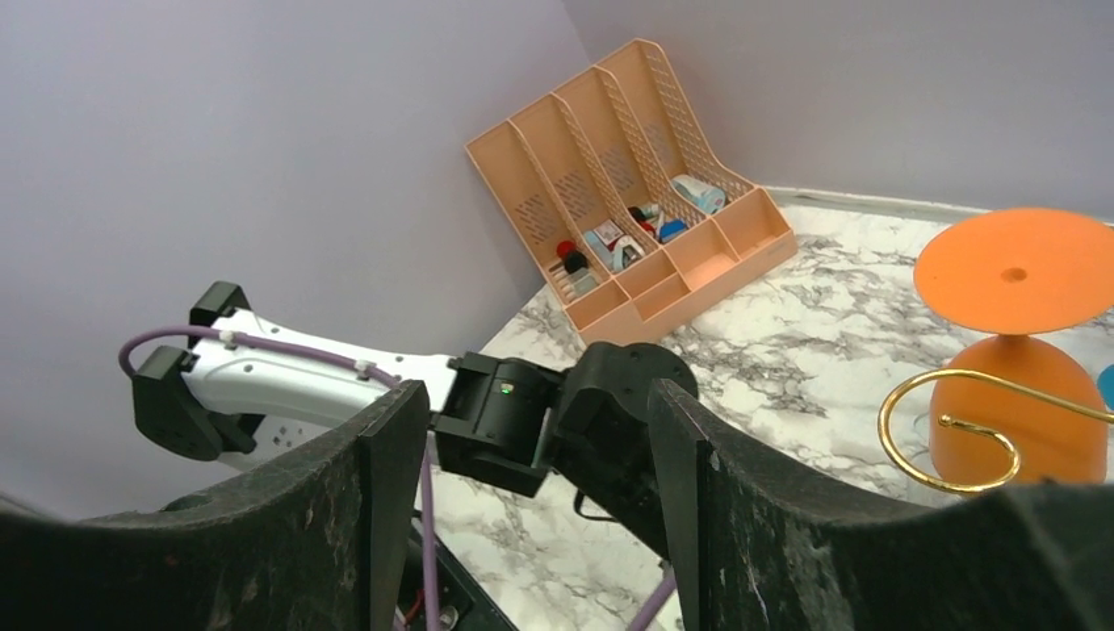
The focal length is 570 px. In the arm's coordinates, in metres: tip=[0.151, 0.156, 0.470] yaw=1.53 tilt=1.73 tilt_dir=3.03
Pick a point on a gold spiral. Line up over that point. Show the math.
Gold spiral: pixel (946, 421)
Going straight down, the gripper lands: below the image
Offset right in the image ≈ 0.141 m
Offset up in the image ≈ 0.100 m
Image right, in the arm's axes = (cos(yaw), sin(yaw)) = (cos(1.53), sin(1.53)) = (0.041, 0.999)
Image up, in the arm's axes = (-sin(yaw), cos(yaw)) = (-0.999, 0.041)
Move = offset right × image right + offset up × image up = 0.141 × (0.041, 0.999) + 0.100 × (-0.999, 0.041) = (-0.094, 0.145) m
New position = tip + move = (0.151, 0.156) + (-0.094, 0.145) = (0.057, 0.301) m
Length of the move = √((-0.094)² + 0.145²) = 0.173 m
Lined up before the move (within 0.02 m)? 0.173 ≥ 0.02, so no
